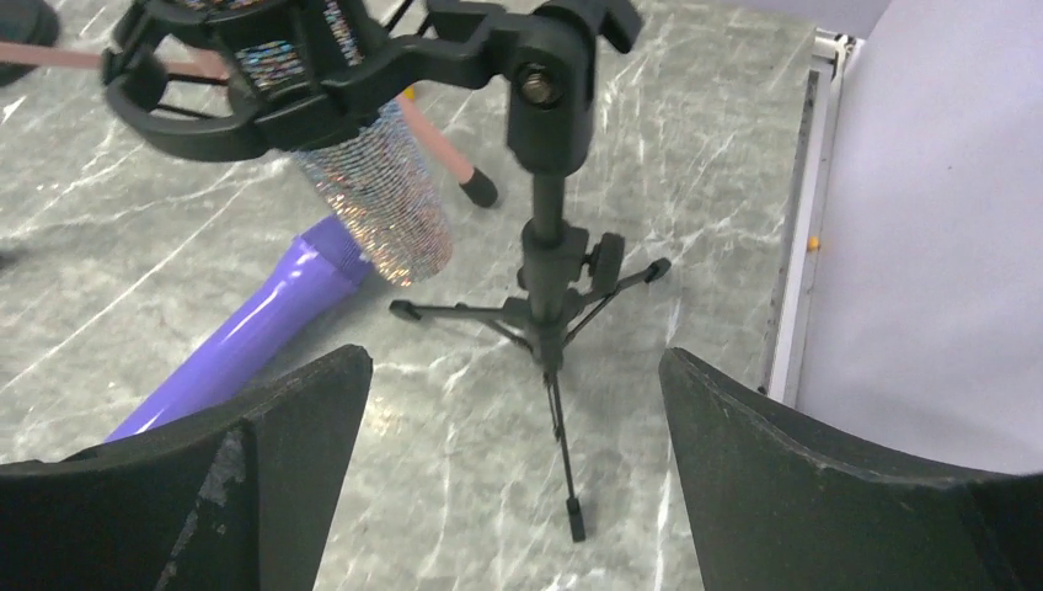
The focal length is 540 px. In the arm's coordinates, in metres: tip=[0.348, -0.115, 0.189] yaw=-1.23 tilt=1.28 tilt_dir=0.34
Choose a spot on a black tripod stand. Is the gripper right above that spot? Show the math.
Black tripod stand: at (552, 92)
Where the gripper would land: (525, 447)
Offset right in the image ≈ 0.012 m
Offset up in the image ≈ 0.042 m
Image right, in the arm's axes = (cos(yaw), sin(yaw)) = (cos(-1.23), sin(-1.23)) = (0.334, -0.942)
Image up, in the arm's axes = (-sin(yaw), cos(yaw)) = (0.942, 0.334)
Move = offset right × image right + offset up × image up = 0.012 × (0.334, -0.942) + 0.042 × (0.942, 0.334) = (0.044, 0.003) m
New position = tip + move = (0.348, -0.115) + (0.044, 0.003) = (0.392, -0.112) m
Length of the move = √(0.044² + 0.003²) = 0.044 m
Lined up (within 0.02 m)? 0.044 ≥ 0.02, so no
